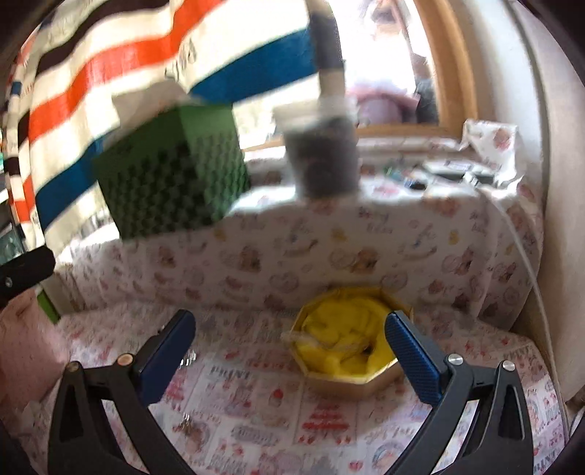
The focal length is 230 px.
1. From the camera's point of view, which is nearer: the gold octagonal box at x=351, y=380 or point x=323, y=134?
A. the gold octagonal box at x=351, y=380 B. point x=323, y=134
A
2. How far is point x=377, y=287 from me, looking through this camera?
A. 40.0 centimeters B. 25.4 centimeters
B
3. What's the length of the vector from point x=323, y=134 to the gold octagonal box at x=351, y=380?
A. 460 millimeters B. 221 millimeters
B
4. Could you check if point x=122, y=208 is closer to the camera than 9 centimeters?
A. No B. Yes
A
